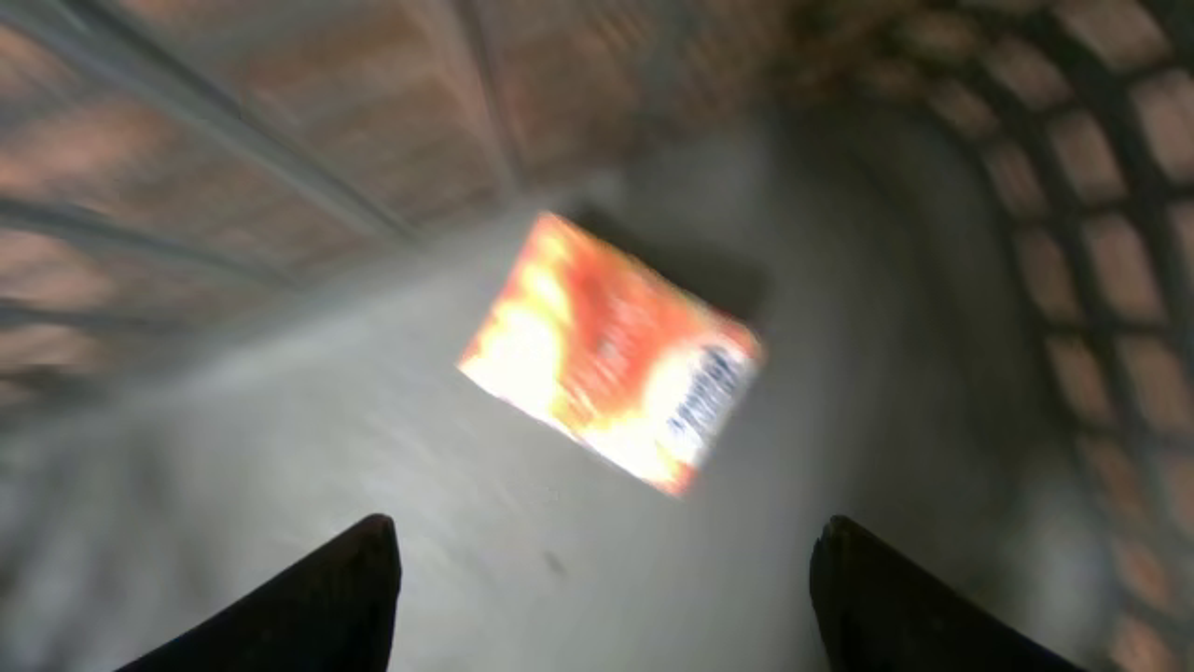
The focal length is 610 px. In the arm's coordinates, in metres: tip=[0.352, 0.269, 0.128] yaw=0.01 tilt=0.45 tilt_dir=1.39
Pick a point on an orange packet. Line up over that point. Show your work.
Orange packet: at (603, 351)
Spot straight below the gripper: (572, 444)
Offset right in the picture ≈ 0.009 m
Offset up in the picture ≈ 0.028 m
Picture right, in the arm's axes = (cos(yaw), sin(yaw)) = (cos(0.01), sin(0.01)) = (1.000, 0.010)
Picture up, in the arm's axes = (-sin(yaw), cos(yaw)) = (-0.010, 1.000)
Move = offset right * picture right + offset up * picture up = 0.009 * (1.000, 0.010) + 0.028 * (-0.010, 1.000) = (0.009, 0.028) m
Target = tip + move = (0.352, 0.269) + (0.009, 0.028) = (0.361, 0.297) m
Distance to move = sqrt(0.009^2 + 0.028^2) = 0.029 m
Already lined up (within 0.02 m)? 0.029 >= 0.02, so no
